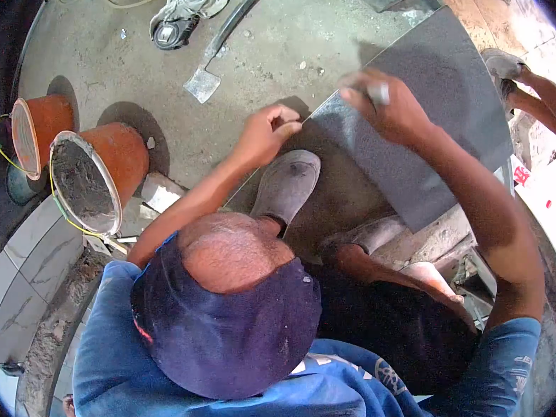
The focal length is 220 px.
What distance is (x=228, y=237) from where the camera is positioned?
14.4 centimetres

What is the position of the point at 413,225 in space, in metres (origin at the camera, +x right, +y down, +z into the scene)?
(0.338, 0.040, 0.469)

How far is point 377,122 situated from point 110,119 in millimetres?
638

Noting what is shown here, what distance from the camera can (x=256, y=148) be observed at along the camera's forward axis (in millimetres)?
307

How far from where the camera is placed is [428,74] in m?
0.266

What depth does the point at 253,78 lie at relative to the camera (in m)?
0.371

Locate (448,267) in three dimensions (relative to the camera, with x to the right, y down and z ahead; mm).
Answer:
(652, 221, 620)

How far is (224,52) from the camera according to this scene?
338 mm

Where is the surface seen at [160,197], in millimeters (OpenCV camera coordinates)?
(-313, -31, 520)

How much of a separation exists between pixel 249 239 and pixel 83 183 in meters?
0.619

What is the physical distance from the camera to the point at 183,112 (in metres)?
0.425

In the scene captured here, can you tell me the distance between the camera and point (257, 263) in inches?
5.29

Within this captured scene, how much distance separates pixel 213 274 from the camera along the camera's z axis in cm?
11.4

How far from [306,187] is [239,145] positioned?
0.187 m

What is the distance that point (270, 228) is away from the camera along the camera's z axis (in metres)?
0.483
